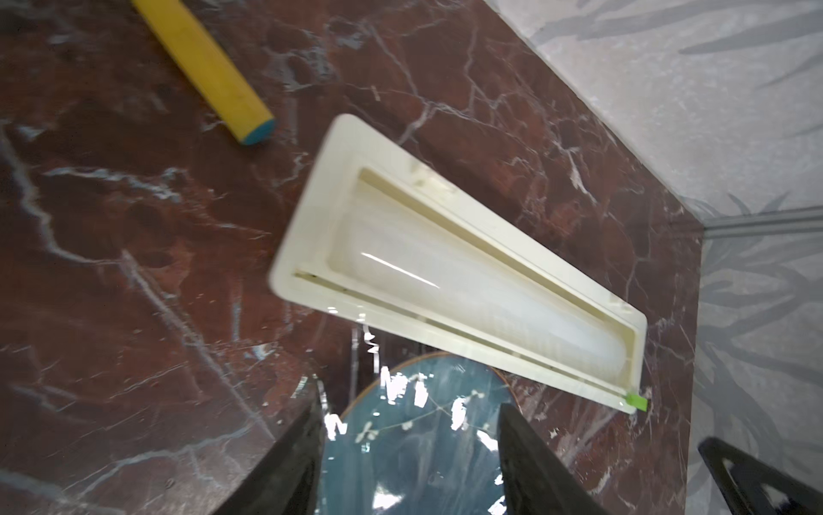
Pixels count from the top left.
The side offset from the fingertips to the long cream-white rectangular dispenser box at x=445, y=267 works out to 1 in right.
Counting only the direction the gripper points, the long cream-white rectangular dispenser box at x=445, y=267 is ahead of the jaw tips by 4 in.
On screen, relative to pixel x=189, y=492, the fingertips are higher.
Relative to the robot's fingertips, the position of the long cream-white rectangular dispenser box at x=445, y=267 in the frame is higher.
